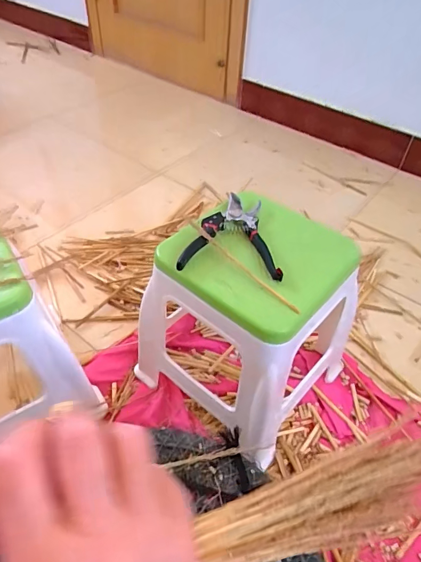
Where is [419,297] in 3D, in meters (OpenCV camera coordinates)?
(0.511, 0.040, 0.989)

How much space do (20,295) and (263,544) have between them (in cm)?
41.2

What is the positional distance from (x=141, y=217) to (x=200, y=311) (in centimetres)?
75.3

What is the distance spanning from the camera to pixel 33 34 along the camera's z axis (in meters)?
2.24

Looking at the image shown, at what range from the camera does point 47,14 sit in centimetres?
225.9

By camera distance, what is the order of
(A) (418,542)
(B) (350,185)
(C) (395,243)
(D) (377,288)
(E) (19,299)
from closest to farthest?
1. (E) (19,299)
2. (A) (418,542)
3. (D) (377,288)
4. (C) (395,243)
5. (B) (350,185)

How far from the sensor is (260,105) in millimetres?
1558

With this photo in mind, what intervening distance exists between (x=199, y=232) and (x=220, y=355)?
0.34 metres

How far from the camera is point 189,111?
5.139 ft

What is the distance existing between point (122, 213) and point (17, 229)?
301 millimetres

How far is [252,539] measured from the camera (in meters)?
0.30

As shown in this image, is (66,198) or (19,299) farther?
(66,198)

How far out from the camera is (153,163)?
157.1 cm

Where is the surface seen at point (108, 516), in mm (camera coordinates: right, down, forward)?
(-39, 90, 155)

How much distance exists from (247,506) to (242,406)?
0.32 m

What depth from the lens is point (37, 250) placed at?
3.394ft

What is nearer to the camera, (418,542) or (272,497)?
(272,497)

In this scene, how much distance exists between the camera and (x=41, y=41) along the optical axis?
2188 mm

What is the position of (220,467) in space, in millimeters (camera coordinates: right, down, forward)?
(12, 221, 479)

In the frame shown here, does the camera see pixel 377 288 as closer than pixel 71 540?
No

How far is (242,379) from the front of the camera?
600 millimetres

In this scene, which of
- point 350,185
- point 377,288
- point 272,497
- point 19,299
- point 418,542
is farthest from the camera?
point 350,185

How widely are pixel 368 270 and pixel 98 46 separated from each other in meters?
1.88
